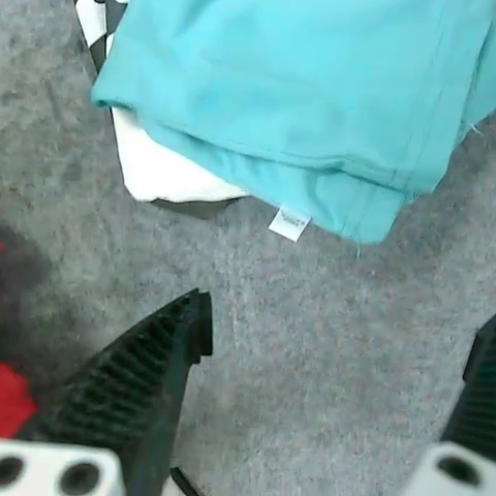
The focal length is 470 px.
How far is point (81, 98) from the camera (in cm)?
26.0
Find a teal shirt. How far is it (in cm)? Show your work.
Position in the image: (319, 94)
Edge pixels: (114, 121), (478, 121)
Size in pixels = 478 − 114 = 364 px
Real size ≈ 17.5 cm
Distance from the camera = focal length × real size / size in pixels = 470 × 17.5 / 364 = 22.6 cm
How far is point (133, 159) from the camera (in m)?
0.235
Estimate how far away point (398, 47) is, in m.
0.208
